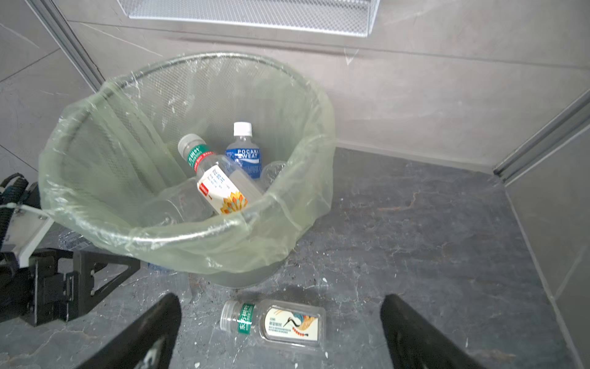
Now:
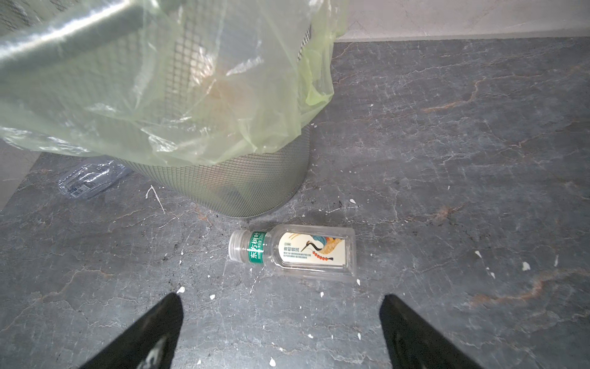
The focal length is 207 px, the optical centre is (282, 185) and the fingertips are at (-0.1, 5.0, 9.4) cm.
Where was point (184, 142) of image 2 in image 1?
[226, 262]
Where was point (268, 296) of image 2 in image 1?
[249, 366]
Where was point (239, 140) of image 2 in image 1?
[257, 258]
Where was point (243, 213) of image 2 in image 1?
[235, 284]
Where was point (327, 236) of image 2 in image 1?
[304, 313]
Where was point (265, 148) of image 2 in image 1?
[271, 261]
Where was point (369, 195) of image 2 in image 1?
[338, 275]
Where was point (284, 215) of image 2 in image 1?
[268, 288]
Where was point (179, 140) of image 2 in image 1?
[224, 261]
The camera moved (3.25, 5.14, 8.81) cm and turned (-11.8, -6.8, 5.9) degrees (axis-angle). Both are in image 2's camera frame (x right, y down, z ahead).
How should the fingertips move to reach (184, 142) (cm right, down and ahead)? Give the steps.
Same point in image 1: (226, 262)
Lens distortion: small, but non-square pixels can throw off triangulation
Depth: about 11.7 cm
Right of the camera = (x - centre x) * depth / focal length = (184 - 282) * 11.7 / 207 = -5.5 cm
Down from the camera = (y - centre y) * depth / focal length = (142 - 185) * 11.7 / 207 = -2.4 cm
Offset = (right, down, depth) - fingertips = (-5.5, -2.4, 11.7) - (-0.1, 5.0, 9.4) = (-5.4, -7.4, 2.3) cm
Between the fingers? no
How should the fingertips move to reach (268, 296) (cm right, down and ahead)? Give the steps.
Same point in image 1: (249, 366)
Lens distortion: small, but non-square pixels can throw off triangulation
Depth: about 28.5 cm
Right of the camera: about -1.8 cm
Down from the camera: about 14.4 cm
Offset = (right, down, depth) - fingertips = (-1.8, 14.4, 28.5) - (-0.1, 5.0, 9.4) = (-1.7, 9.4, 19.1) cm
Between the fingers? no
